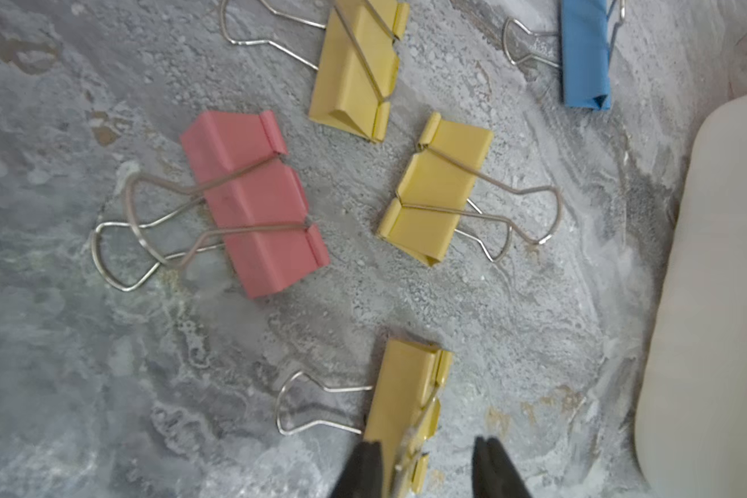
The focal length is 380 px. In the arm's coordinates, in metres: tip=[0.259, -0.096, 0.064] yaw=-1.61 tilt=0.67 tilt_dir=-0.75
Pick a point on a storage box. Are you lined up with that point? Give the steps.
Storage box: at (731, 272)
Spot straight below the gripper: (364, 386)
Offset right in the image ≈ 0.164 m
Offset up in the image ≈ 0.035 m
Image right, in the arm's axes = (cos(yaw), sin(yaw)) = (cos(-1.61), sin(-1.61)) = (-0.039, -0.999)
Image up, in the arm's axes = (-sin(yaw), cos(yaw)) = (0.999, -0.039)
Move = offset right × image right + offset up × image up = 0.164 × (-0.039, -0.999) + 0.035 × (0.999, -0.039) = (0.029, -0.165) m
New position = tip + move = (0.259, -0.096) + (0.029, -0.165) = (0.288, -0.261) m
Length of the move = √(0.029² + (-0.165)²) = 0.168 m
Lined up (within 0.02 m)? 0.168 ≥ 0.02, so no
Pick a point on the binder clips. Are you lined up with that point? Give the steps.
Binder clips: at (253, 206)
Spot straight below the gripper: (364, 386)
Offset right in the image ≈ -0.038 m
Offset up in the image ≈ 0.059 m
Image right, in the arm's axes = (cos(yaw), sin(yaw)) = (cos(-1.61), sin(-1.61)) = (-0.039, -0.999)
Image up, in the arm's axes = (-sin(yaw), cos(yaw)) = (0.999, -0.039)
Move = offset right × image right + offset up × image up = -0.038 × (-0.039, -0.999) + 0.059 × (0.999, -0.039) = (0.060, 0.036) m
New position = tip + move = (0.259, -0.096) + (0.060, 0.036) = (0.319, -0.060) m
Length of the move = √(0.060² + 0.036²) = 0.070 m
Lined up (within 0.02 m)? 0.070 ≥ 0.02, so no
